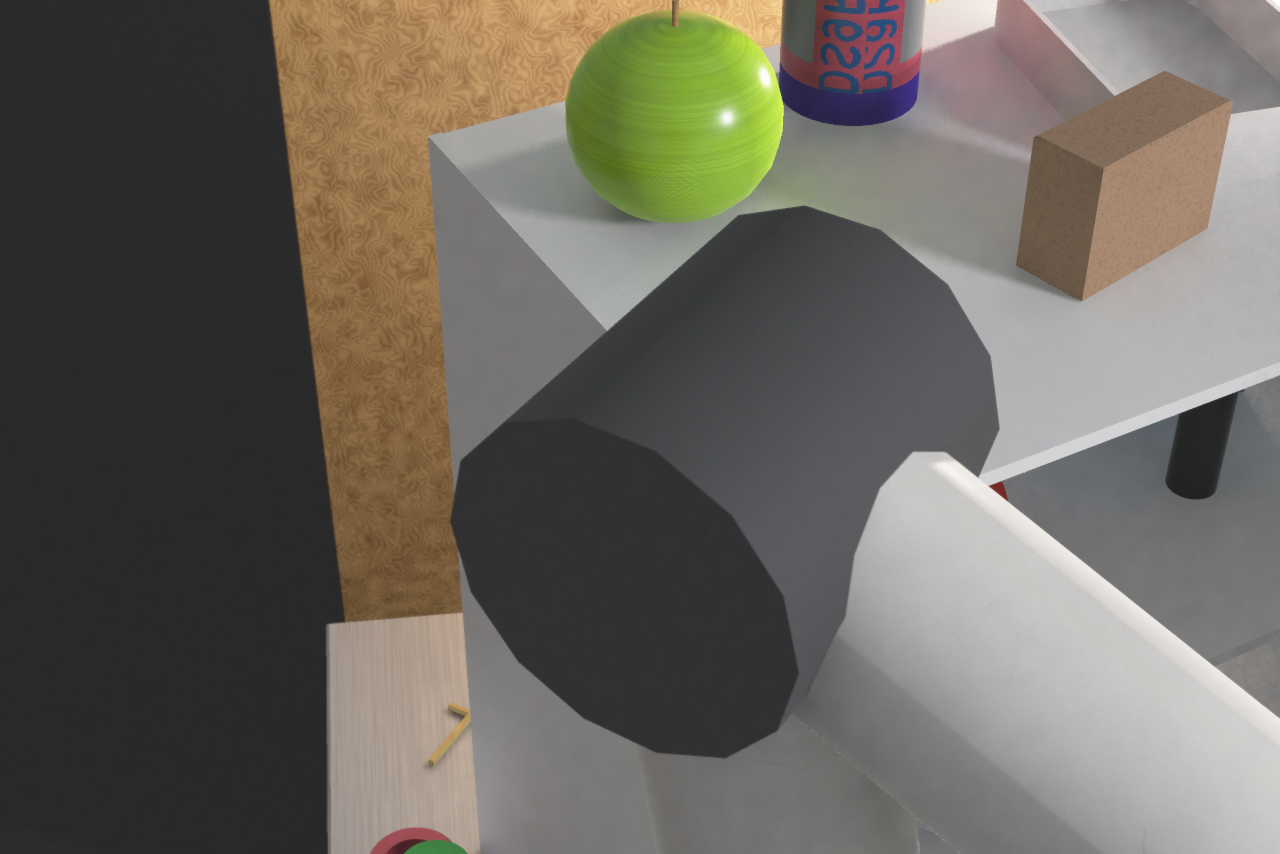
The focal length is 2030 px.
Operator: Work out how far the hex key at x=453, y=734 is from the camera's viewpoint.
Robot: about 117 centimetres
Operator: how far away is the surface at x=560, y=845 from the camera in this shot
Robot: about 97 centimetres
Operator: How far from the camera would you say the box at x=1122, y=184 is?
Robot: about 72 centimetres
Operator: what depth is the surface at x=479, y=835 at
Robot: about 110 centimetres
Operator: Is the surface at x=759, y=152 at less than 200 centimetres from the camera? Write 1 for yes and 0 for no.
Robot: 1
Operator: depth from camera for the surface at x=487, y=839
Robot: about 109 centimetres
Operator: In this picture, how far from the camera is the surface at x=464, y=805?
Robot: about 113 centimetres
